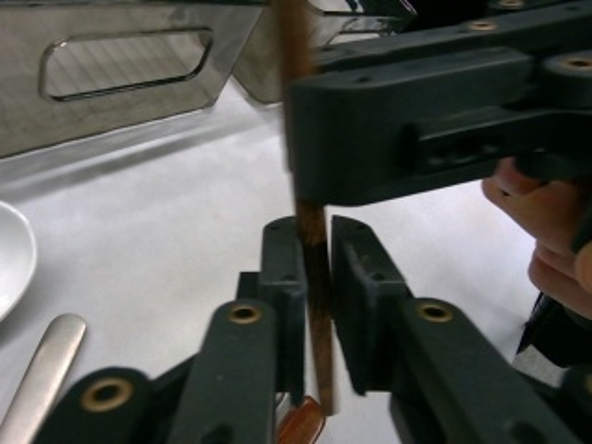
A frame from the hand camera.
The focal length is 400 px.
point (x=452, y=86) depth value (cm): 5.2
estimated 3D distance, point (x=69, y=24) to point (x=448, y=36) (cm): 13.1
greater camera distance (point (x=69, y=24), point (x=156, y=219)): point (x=156, y=219)
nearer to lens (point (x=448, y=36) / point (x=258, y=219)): point (x=448, y=36)
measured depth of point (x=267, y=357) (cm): 7.0
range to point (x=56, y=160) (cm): 17.9
